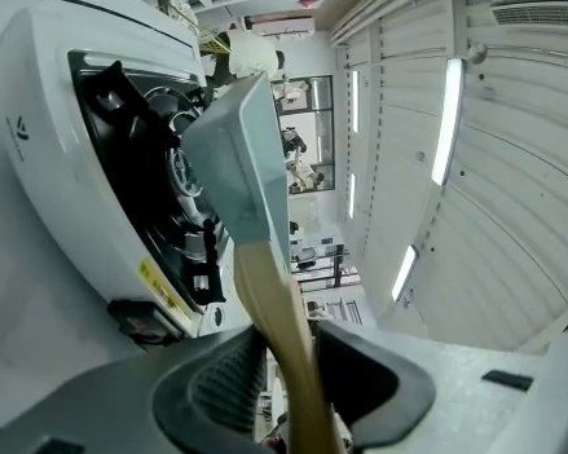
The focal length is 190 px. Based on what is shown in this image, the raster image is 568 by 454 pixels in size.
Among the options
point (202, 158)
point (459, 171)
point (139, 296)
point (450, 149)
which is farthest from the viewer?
point (459, 171)

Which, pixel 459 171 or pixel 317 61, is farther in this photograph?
pixel 317 61

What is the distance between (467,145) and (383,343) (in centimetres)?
258.7

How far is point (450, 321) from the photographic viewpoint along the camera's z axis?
1.955 m

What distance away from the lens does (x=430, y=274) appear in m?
2.432

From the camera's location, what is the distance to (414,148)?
250.4 cm

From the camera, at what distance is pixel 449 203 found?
1.957m

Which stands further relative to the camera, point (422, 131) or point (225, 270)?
point (422, 131)

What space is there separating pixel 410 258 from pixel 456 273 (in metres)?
0.638

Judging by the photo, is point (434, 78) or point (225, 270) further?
point (434, 78)

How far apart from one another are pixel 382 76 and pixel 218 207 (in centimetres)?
432.1

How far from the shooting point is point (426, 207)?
217.4cm

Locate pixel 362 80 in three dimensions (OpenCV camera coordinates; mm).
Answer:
(1584, -3018, 3290)

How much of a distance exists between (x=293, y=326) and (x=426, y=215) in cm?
287.4

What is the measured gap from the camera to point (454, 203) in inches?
73.71

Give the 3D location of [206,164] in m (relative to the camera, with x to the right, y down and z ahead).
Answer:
(-0.032, -0.025, 0.075)

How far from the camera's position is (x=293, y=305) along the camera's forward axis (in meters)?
0.085

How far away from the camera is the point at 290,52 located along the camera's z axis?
368.8 cm

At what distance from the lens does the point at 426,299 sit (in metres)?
2.527

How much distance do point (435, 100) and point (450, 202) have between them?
132.6 cm

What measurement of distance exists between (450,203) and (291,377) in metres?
2.775

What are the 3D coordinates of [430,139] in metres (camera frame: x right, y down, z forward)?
(1.958, -1.206, 2.123)

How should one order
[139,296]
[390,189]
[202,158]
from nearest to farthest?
[202,158] < [139,296] < [390,189]
